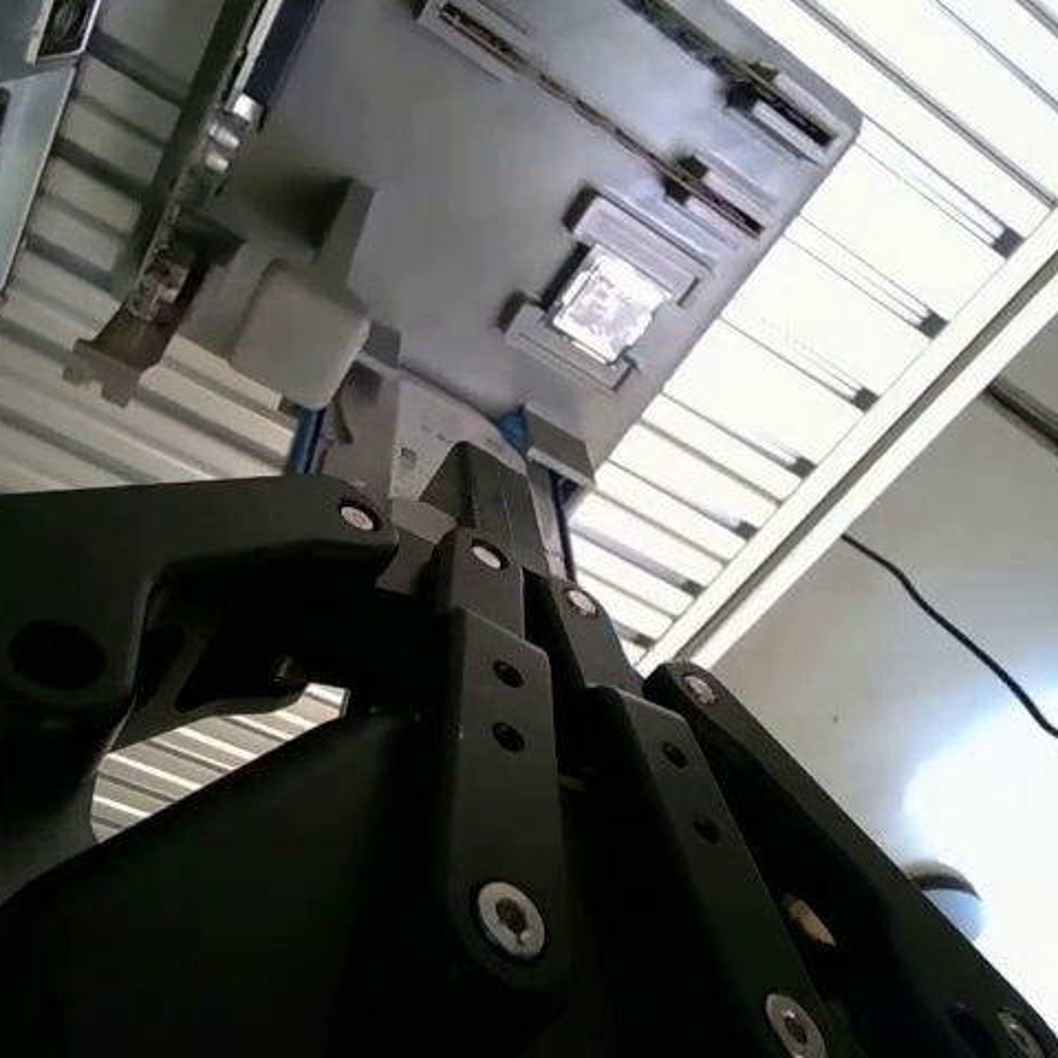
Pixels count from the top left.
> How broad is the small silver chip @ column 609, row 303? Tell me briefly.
The width of the small silver chip @ column 609, row 303 is 3.5 cm.
